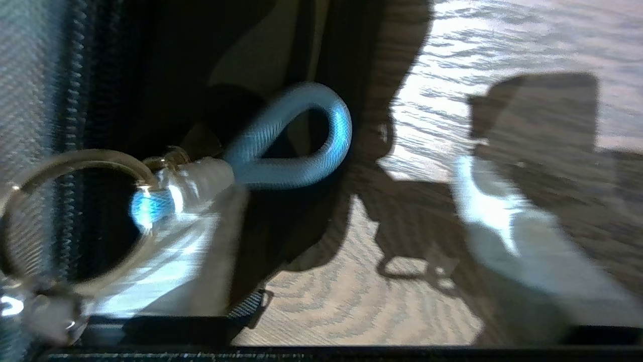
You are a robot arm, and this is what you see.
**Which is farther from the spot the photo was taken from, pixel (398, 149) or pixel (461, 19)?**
pixel (398, 149)

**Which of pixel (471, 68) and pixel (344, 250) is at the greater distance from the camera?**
pixel (344, 250)

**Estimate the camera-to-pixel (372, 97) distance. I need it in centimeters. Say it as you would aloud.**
twenty-one centimetres

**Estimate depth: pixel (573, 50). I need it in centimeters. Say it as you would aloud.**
seventeen centimetres

